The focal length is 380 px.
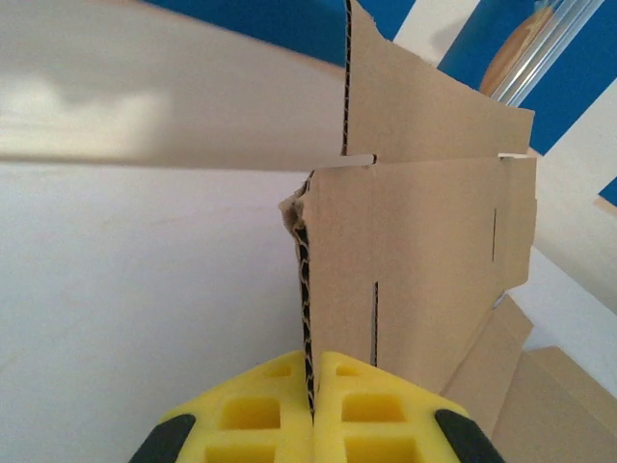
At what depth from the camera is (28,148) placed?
275 mm

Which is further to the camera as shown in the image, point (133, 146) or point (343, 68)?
point (343, 68)

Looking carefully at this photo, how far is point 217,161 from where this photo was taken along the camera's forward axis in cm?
40.1

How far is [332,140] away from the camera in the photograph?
19.53 inches

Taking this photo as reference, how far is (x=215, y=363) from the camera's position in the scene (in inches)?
8.77

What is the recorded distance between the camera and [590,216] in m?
0.663

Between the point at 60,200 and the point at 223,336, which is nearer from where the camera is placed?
the point at 223,336

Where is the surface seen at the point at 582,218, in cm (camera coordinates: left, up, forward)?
(-48.9, 2.2, 67.1)

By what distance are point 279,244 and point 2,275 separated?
0.640 feet

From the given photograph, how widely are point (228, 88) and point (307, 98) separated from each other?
0.103 m

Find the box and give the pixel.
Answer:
(424, 251)

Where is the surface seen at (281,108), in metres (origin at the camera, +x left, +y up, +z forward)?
(0.029, 0.130, 0.404)

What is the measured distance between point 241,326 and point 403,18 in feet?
1.240

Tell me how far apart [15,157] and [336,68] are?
0.308m

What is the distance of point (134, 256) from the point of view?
25.5cm

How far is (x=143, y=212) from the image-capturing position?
290 millimetres

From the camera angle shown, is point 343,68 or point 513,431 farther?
point 343,68

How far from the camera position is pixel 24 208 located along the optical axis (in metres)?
0.242
